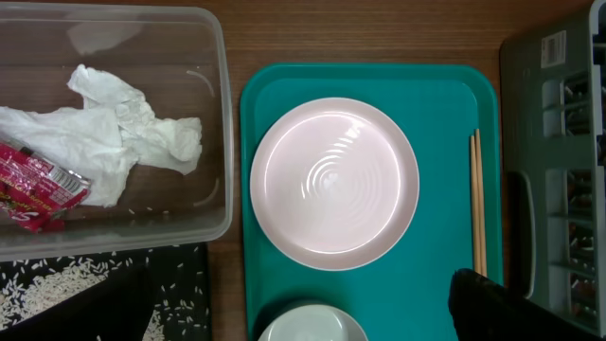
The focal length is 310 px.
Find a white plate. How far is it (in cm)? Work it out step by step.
Position in the image: (335, 170)
Opposite edges: (334, 98), (334, 269)
Size in pixels = 269 - 98 = 171 px
True size ≈ 18.7 cm
Depth = focal length * true size / size in pixels = 310 * 18.7 / 171 = 33.9 cm
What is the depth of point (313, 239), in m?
0.34
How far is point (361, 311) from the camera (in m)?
0.36
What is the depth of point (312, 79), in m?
0.35
